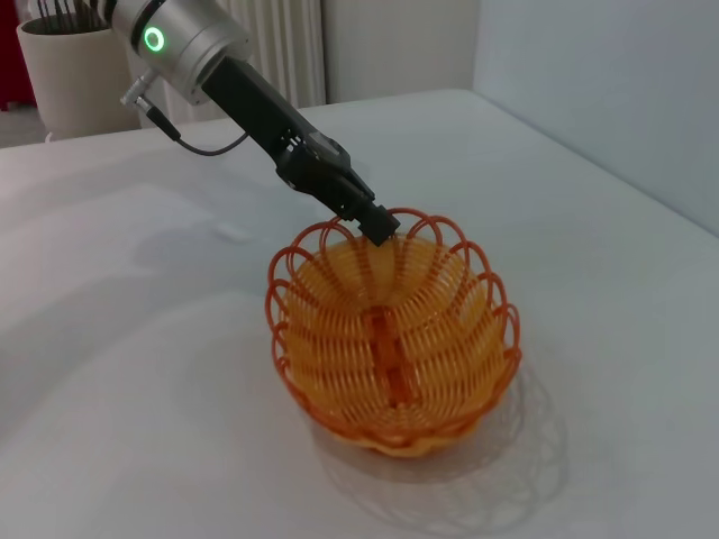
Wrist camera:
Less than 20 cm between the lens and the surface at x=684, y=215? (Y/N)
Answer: N
